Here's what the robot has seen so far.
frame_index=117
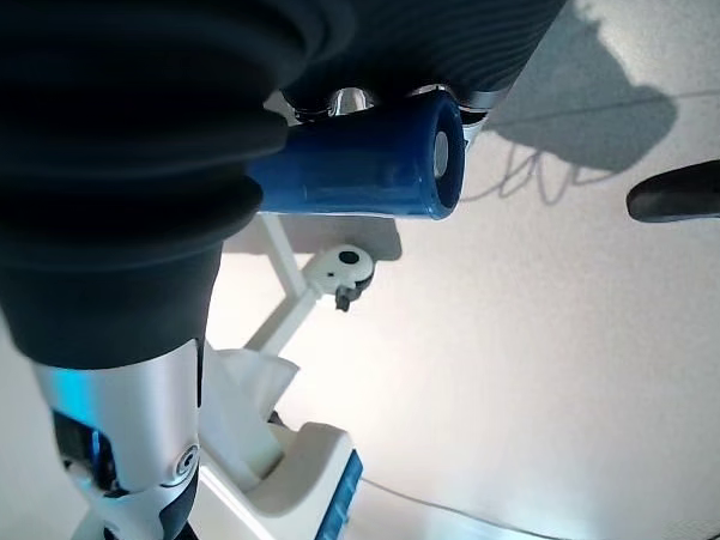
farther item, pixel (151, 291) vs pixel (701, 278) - pixel (701, 278)
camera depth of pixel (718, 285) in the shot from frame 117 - 56cm
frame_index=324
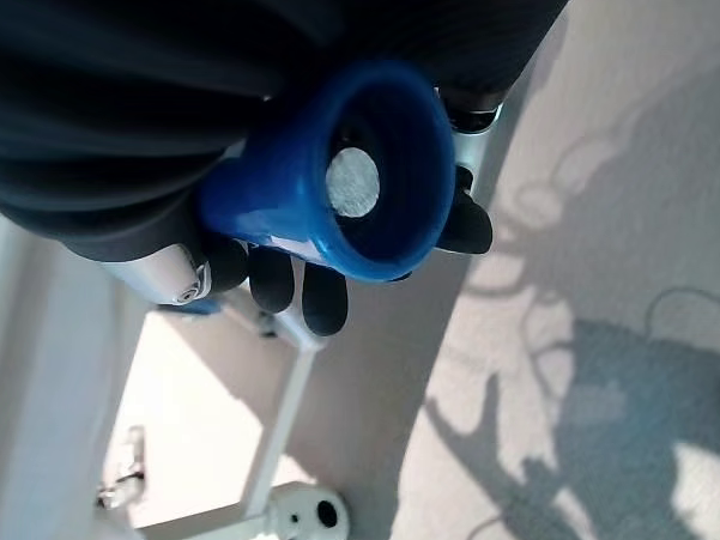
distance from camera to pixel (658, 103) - 40cm
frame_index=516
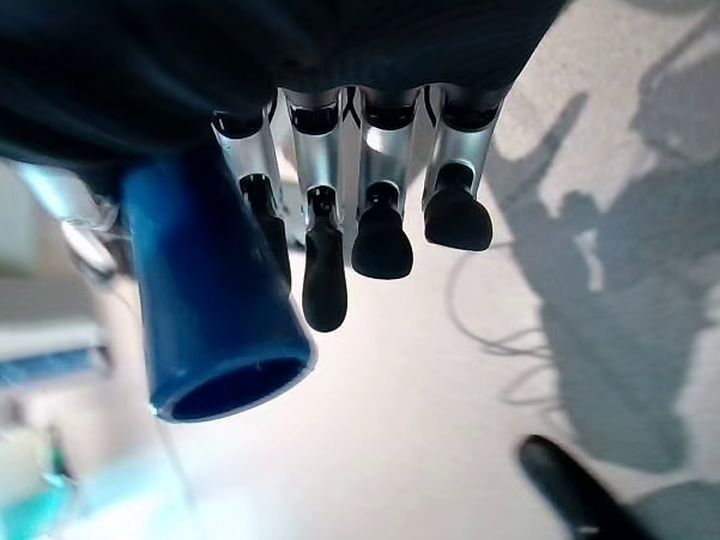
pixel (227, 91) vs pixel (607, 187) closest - pixel (227, 91)
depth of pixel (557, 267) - 42cm
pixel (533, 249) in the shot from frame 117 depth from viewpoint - 61cm
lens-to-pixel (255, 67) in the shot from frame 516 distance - 6cm
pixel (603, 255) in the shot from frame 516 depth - 39cm
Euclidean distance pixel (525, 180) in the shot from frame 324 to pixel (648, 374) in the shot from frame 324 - 23cm
